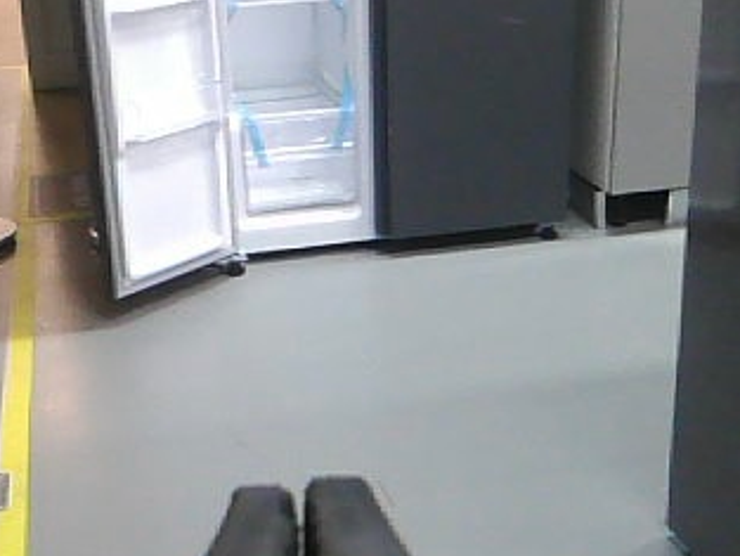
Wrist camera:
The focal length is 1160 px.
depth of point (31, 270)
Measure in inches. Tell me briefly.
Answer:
The distance between the lens and point (31, 270) is 109.6in.
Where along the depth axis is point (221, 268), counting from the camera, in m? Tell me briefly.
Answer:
In camera coordinates, point (221, 268) has a depth of 2.741m.
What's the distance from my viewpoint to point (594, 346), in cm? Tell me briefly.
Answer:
From the lens, point (594, 346) is about 231.0cm away.
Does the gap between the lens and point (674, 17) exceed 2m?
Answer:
Yes
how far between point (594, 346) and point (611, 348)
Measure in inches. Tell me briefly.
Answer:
Taking depth into account, point (594, 346) and point (611, 348) are 1.3in apart.
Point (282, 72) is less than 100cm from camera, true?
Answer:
No
